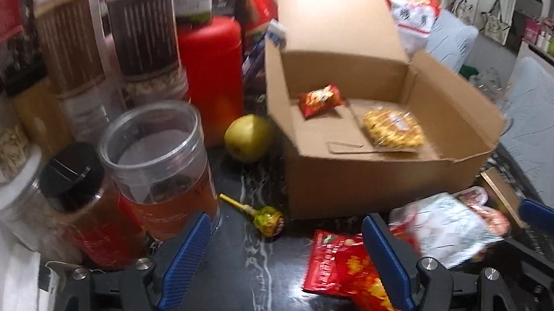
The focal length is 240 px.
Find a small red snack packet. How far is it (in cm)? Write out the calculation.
Pixel: (320, 99)
Endpoints: (299, 108), (340, 94)
Size in the image = √((340 - 299)² + (108 - 94)²) = 43 px
True size ≈ 6.8 cm
Depth = focal length × true size / size in the image = 240 × 6.8 / 43 = 38.0 cm
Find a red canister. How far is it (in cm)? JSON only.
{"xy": [210, 73], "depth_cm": 23.8}
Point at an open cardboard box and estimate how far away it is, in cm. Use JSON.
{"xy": [366, 177], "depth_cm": 19.1}
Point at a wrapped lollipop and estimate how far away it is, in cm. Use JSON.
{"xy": [264, 218], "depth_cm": 20.8}
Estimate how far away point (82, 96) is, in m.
0.137
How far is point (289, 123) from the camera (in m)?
0.191
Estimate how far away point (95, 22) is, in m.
0.120
